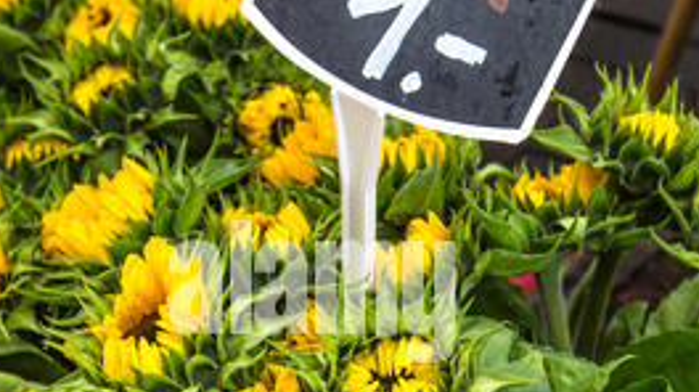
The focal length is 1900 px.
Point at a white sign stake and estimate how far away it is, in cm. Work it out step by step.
Position in the image: (358, 184)
Endpoints: (356, 99), (361, 287)
Size in pixels = √((361 − 356)² + (287 − 99)²) = 188 px
Physical size ≈ 7.8 cm
Depth = focal length × physical size / size in pixels = 1900 × 7.8 / 188 = 78.8 cm
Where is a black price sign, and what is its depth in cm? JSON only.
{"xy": [419, 1], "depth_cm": 77.2}
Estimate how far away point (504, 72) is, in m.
0.78
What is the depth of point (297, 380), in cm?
79.6
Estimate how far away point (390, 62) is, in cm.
76.5
